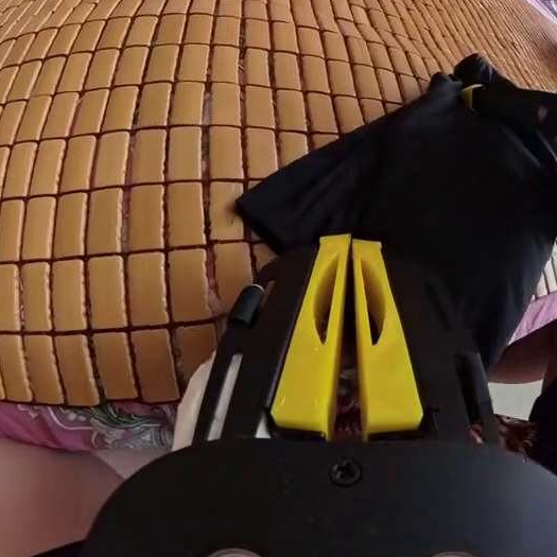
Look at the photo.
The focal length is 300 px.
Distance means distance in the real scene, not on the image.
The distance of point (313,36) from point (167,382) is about 29 centimeters.
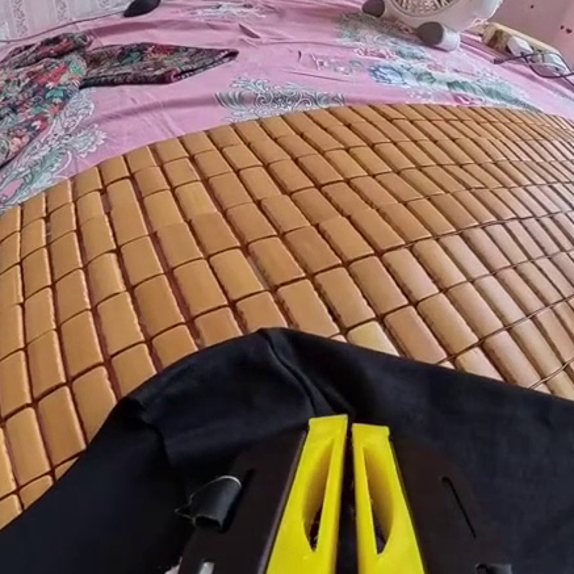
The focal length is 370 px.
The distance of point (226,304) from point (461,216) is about 18 centimeters.
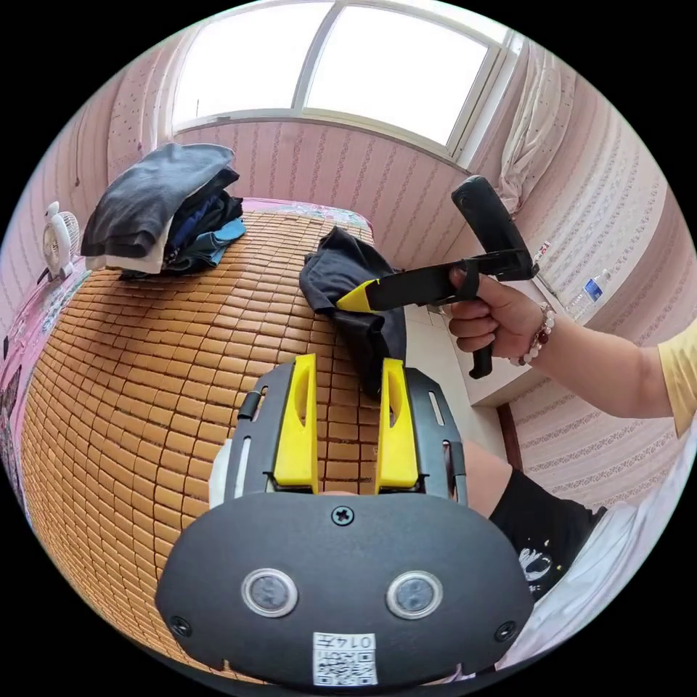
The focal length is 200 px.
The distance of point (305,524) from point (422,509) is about 3 centimeters.
